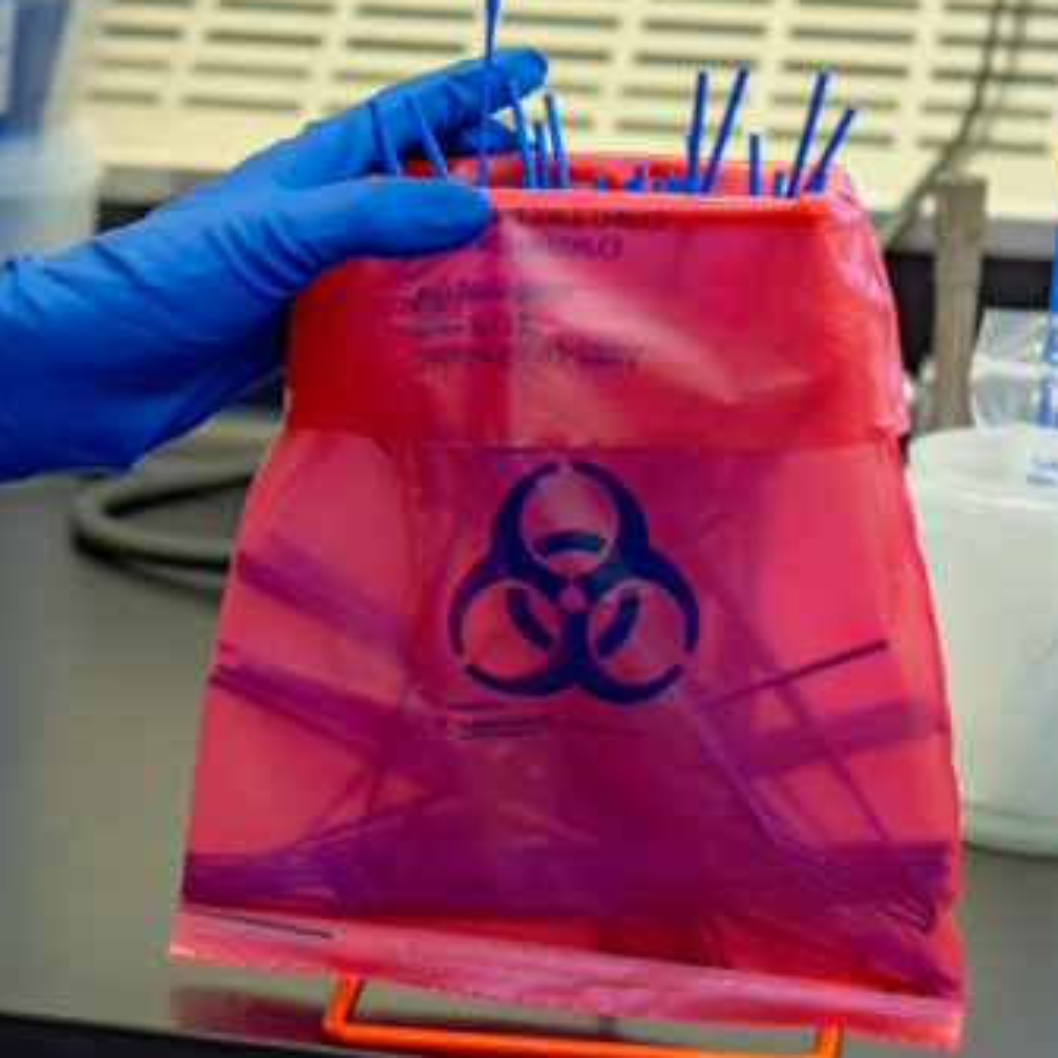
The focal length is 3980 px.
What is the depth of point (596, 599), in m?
1.023
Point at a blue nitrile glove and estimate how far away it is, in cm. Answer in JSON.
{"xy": [127, 307], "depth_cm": 103.0}
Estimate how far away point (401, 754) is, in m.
1.038
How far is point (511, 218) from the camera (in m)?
1.018
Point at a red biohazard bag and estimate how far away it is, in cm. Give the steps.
Position in the image: (590, 631)
Endpoints: (571, 1002), (615, 165)
Span in pixels = √((615 − 571)² + (1002 − 165)²) = 838 px
Actual span ≈ 21.6 cm
Depth = focal length × actual span / span in pixels = 3980 × 21.6 / 838 = 102.6 cm
